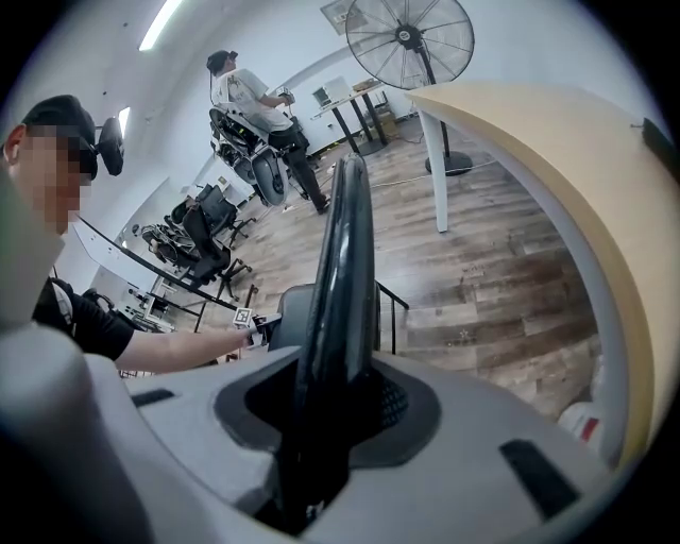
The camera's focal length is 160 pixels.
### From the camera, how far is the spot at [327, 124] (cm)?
238.0

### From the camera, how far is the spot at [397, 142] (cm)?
167.1

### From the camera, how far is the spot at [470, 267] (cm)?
70.4

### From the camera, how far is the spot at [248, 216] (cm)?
318.1

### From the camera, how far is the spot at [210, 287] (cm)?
233.5

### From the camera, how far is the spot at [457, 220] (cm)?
85.3

